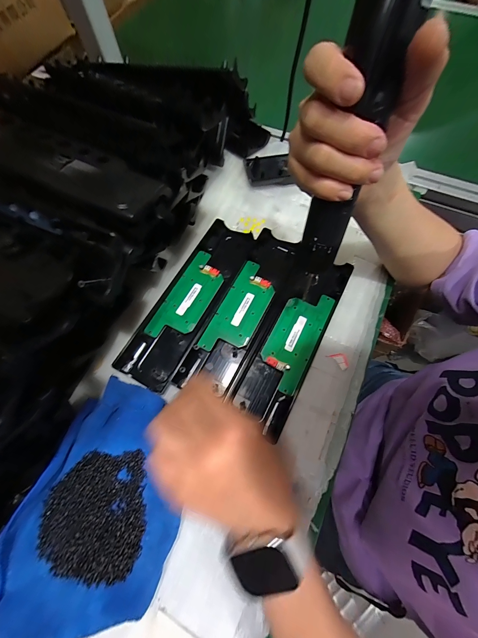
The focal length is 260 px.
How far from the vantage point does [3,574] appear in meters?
0.23

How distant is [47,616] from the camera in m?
0.23

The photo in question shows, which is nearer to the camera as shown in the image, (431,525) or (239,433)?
(239,433)

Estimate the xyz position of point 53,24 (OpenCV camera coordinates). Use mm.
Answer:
(-533, -843, 749)

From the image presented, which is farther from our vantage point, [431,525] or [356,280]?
[356,280]

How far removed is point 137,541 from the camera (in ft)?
0.83

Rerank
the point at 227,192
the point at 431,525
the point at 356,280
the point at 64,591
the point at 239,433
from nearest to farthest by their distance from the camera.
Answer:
the point at 239,433, the point at 431,525, the point at 64,591, the point at 356,280, the point at 227,192

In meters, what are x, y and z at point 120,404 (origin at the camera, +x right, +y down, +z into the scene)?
(-0.137, 0.099, 0.302)

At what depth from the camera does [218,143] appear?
41.0cm

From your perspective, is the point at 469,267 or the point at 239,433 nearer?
the point at 239,433

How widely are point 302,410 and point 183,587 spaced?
0.21 m

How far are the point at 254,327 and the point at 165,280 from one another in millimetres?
144

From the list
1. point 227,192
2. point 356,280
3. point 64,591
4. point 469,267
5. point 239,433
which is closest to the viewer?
point 239,433

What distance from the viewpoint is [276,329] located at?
327mm

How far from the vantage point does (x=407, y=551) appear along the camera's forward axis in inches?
8.50

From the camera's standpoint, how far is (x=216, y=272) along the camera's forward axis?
35.5 centimetres

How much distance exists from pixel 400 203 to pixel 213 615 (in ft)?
1.42

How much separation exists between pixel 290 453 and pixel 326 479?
0.05 metres

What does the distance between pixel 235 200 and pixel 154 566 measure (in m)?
0.46

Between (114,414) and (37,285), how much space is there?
6.42 inches

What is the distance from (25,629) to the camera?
221 mm

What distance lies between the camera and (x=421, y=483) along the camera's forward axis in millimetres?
237

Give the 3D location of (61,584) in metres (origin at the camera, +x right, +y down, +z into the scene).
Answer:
(-0.163, 0.244, 0.239)
